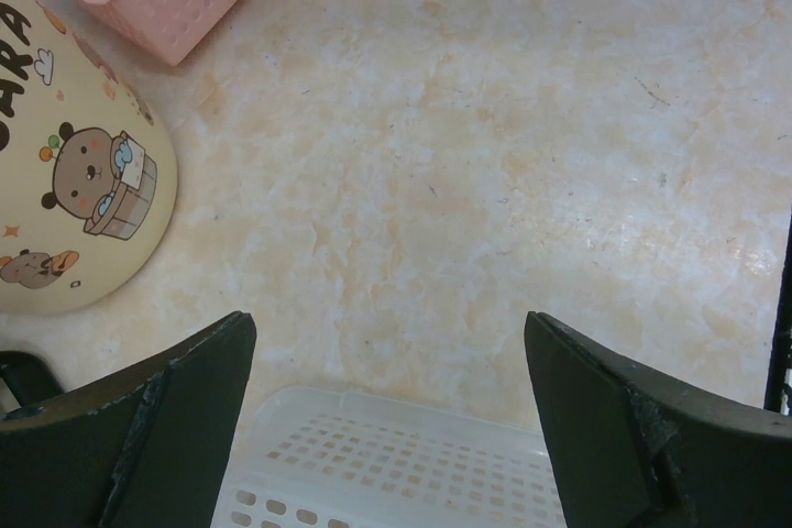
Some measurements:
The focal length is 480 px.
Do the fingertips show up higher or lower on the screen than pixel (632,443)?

higher

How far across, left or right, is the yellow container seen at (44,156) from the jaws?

19.4 cm left

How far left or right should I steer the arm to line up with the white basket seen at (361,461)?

1.4 cm left

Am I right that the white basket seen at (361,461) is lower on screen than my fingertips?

yes

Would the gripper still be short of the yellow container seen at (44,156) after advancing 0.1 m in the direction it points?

yes

